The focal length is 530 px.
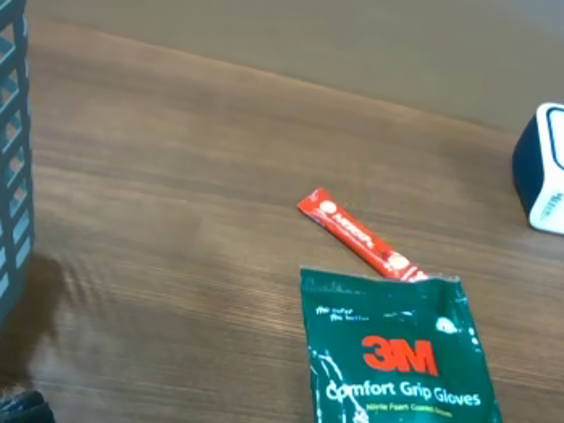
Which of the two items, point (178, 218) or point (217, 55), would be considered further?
point (217, 55)

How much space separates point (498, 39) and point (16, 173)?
525mm

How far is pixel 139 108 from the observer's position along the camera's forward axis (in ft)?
1.820

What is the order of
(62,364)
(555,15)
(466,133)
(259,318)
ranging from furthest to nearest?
(466,133), (555,15), (259,318), (62,364)

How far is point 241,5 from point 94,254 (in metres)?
0.354

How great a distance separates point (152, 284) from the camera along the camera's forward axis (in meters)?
0.396

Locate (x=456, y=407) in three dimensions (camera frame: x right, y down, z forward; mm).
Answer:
(117, 132, 338)

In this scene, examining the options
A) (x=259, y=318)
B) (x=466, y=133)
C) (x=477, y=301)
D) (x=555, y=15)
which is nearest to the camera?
(x=259, y=318)

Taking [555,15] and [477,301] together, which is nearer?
[477,301]

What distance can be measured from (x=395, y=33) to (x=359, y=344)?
1.307 feet

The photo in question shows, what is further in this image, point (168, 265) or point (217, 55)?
point (217, 55)

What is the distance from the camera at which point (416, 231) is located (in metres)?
0.489

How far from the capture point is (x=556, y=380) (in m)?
0.390

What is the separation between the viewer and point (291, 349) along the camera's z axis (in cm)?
37.4

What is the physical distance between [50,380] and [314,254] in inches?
8.51

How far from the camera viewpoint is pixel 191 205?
1.522ft

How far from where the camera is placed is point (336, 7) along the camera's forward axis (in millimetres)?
601

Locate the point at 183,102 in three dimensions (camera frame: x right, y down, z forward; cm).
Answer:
(-10.4, -11.6, 57.9)

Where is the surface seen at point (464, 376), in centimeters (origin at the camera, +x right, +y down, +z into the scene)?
(13.1, 11.9, 36.0)

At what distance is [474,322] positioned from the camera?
0.420m

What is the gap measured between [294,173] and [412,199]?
0.403 ft

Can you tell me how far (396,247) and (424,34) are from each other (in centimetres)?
28.2

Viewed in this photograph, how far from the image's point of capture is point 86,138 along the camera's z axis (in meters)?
0.507
